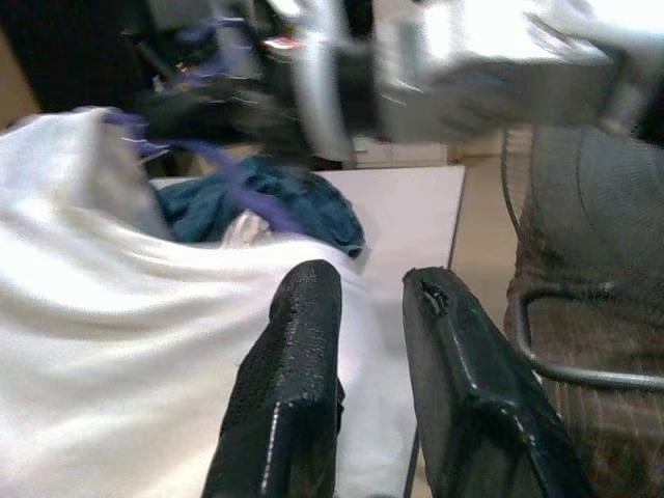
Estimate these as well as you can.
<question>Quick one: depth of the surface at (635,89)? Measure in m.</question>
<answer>About 0.170 m</answer>
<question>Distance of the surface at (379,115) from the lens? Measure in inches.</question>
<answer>About 8.1 in</answer>
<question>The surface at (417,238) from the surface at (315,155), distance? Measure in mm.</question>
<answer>About 247 mm</answer>
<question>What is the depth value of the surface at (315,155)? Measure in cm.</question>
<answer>About 23.2 cm</answer>
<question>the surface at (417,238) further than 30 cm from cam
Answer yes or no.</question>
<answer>Yes</answer>
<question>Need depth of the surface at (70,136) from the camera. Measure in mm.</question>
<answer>About 201 mm</answer>
